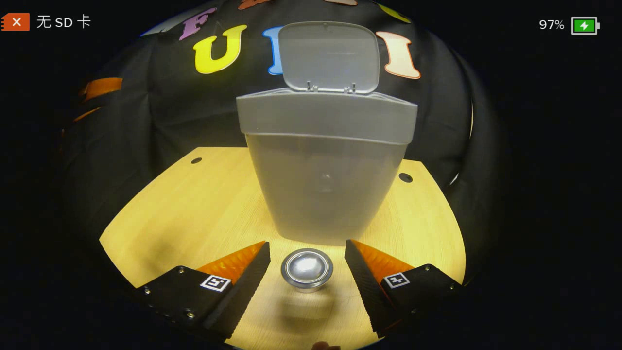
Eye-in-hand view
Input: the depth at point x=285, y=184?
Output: 19.0 cm.
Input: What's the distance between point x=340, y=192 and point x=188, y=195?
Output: 45.8 cm.
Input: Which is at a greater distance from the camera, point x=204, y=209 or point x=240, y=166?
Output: Point x=240, y=166.
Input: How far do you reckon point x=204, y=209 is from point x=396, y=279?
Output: 43.3 cm.
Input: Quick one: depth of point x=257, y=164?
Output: 18.2 cm.
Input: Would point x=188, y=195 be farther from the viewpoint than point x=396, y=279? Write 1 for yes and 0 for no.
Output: 1
